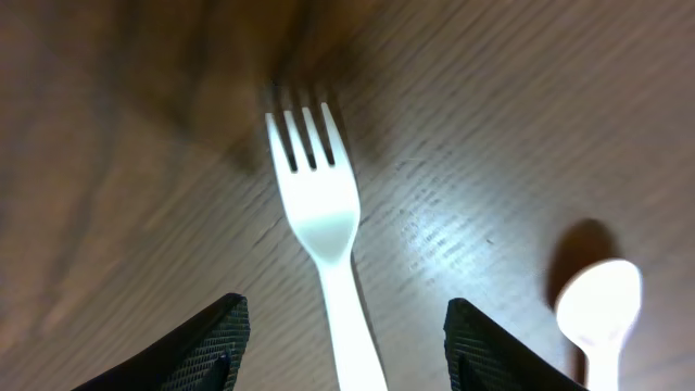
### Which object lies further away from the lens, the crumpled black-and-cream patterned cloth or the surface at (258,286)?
This photo doesn't show any crumpled black-and-cream patterned cloth.

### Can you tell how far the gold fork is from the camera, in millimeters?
No gold fork in view, so I can't say.

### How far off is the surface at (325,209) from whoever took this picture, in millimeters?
approx. 120 mm

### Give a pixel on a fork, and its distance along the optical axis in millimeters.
(318,222), 122 mm

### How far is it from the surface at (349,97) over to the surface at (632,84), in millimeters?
approx. 90 mm

